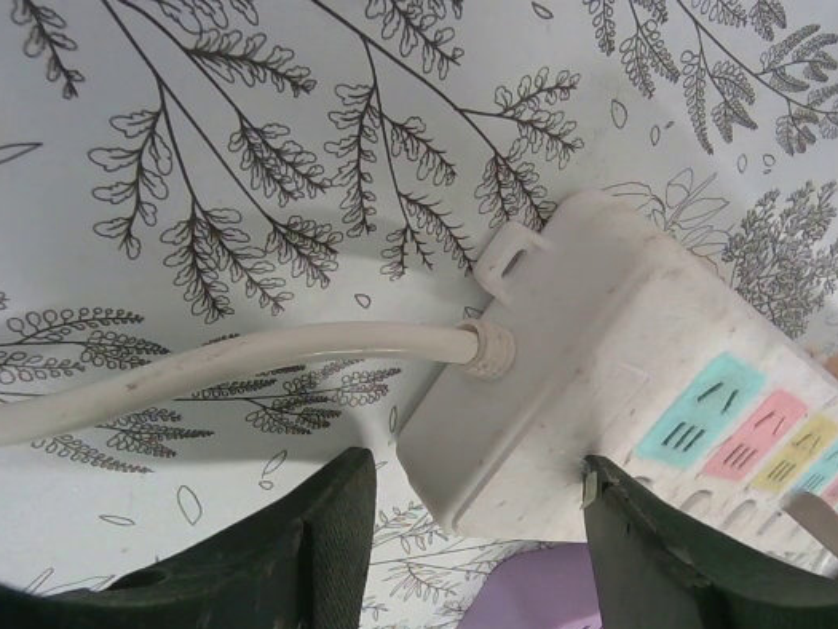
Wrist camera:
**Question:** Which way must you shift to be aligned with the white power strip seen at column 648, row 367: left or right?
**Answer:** Right.

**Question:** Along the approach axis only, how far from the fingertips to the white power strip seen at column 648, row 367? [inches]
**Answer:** 0.3 in.

